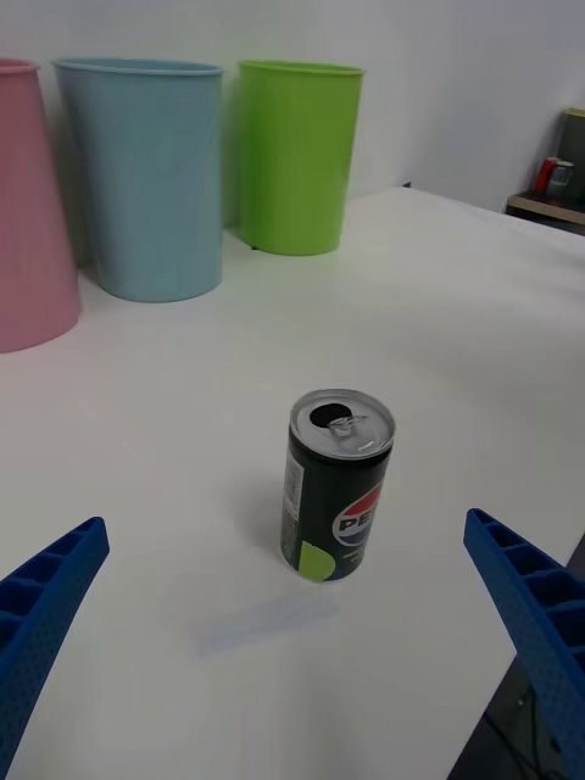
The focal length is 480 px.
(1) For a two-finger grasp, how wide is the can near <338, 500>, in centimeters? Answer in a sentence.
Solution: Width-wise, the can near <338, 500> comes in at 5.0 centimeters.
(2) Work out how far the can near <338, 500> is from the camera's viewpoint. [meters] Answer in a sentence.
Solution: The can near <338, 500> appears at a camera distance of 0.234 meters.
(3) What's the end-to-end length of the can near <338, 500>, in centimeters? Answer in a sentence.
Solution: The object referred to as the can near <338, 500> is roughly 11.0 centimeters long.
